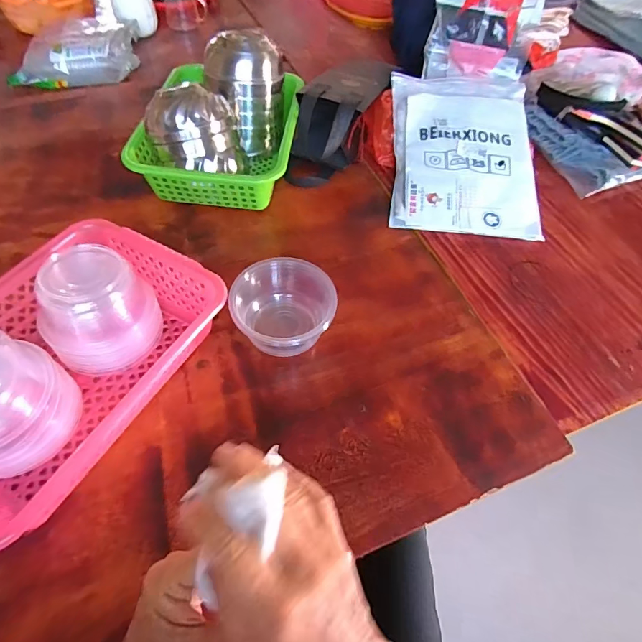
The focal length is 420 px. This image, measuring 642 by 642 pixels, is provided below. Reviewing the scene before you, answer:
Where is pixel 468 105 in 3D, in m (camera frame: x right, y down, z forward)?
(0.243, -0.356, 0.689)

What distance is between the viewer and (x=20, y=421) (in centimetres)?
36.9

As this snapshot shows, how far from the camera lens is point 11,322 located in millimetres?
453

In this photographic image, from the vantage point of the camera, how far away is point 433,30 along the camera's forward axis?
0.740 metres

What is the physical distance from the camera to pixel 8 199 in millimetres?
633

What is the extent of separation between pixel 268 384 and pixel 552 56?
965 millimetres

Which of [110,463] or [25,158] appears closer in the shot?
[110,463]

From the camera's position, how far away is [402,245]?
0.592m

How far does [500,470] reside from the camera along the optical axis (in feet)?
1.416

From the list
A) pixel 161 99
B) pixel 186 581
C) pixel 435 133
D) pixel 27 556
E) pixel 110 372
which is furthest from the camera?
pixel 435 133

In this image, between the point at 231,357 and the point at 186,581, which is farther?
the point at 231,357

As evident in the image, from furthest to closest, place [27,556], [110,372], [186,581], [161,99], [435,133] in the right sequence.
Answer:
[435,133]
[161,99]
[110,372]
[27,556]
[186,581]

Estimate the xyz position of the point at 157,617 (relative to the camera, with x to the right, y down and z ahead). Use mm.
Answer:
(-95, 173, 243)

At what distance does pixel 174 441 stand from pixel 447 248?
0.437 m

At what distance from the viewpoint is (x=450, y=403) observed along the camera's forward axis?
18.40 inches

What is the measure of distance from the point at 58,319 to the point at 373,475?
1.163 feet

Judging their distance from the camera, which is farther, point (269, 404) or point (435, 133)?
point (435, 133)

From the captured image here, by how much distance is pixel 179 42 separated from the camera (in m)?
1.010

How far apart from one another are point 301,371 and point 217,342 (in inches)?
4.14

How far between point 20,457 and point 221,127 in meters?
0.462

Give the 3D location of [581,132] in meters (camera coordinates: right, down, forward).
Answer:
(0.450, -0.326, 0.722)

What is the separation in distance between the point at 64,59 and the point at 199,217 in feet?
1.577

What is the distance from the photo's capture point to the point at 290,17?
112.3 cm
